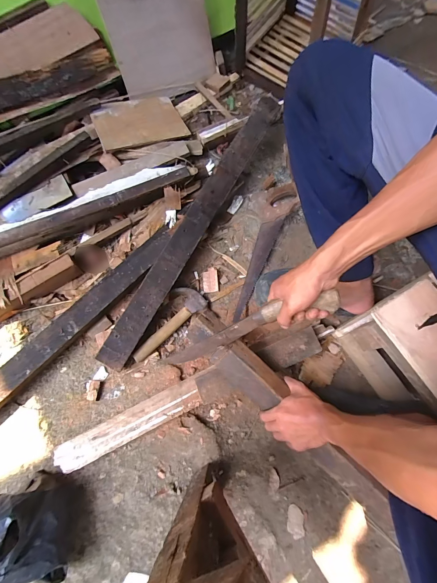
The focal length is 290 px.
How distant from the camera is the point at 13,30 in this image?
2.429 feet

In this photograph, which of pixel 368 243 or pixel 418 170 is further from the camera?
pixel 368 243

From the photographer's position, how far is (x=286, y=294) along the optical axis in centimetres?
42.0

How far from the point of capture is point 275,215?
0.78m

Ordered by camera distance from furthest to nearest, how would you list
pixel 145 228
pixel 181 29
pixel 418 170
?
pixel 181 29
pixel 145 228
pixel 418 170

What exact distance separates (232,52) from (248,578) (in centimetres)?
136.6

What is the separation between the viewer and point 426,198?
12.53 inches

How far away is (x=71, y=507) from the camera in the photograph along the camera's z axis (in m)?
0.57

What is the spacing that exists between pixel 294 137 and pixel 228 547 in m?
0.58

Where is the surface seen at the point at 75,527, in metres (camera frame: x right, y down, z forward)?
(-0.280, 0.462, 0.563)

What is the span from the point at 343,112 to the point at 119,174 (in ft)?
2.01

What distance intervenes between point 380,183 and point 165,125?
722 millimetres

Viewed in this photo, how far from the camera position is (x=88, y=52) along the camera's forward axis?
81.5 cm

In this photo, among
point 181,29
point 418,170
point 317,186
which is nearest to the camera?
point 418,170

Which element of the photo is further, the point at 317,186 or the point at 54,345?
the point at 54,345

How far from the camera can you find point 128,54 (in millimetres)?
856

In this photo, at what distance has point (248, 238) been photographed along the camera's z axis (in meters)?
0.80

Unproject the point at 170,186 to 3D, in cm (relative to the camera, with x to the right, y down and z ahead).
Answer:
(-12.7, -27.7, 75.9)

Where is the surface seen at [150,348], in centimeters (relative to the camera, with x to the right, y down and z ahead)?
(-15.9, 13.4, 67.3)

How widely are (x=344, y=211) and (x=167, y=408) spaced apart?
531mm

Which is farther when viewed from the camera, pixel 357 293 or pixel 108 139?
pixel 108 139

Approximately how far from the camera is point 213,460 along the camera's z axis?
60.9 centimetres

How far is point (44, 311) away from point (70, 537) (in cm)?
49.4
